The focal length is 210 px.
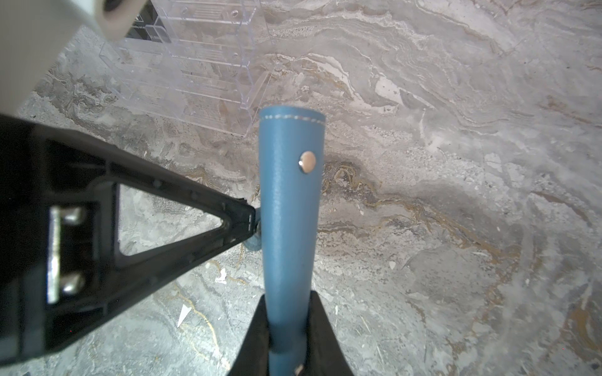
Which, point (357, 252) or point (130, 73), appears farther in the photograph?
point (130, 73)

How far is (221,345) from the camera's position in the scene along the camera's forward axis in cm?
18.7

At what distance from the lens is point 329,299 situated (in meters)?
0.179

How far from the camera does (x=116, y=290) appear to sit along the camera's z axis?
0.075m

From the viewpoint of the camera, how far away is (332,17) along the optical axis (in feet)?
0.861

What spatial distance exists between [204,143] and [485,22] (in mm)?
326

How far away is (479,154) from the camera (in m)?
0.185

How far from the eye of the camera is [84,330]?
67mm

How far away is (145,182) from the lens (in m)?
0.078

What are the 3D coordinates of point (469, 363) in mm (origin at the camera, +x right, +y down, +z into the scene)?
(131, 120, 150)

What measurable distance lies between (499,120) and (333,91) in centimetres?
15.3

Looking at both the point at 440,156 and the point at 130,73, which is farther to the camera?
the point at 130,73

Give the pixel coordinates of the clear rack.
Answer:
(195, 65)

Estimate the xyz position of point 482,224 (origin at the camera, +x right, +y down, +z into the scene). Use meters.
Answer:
(0.160, 0.031, 0.171)

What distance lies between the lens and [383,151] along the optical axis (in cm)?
20.4

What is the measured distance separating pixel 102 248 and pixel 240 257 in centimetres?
13.8

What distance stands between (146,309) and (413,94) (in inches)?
13.29

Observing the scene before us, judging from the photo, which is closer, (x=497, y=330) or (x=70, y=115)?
(x=497, y=330)
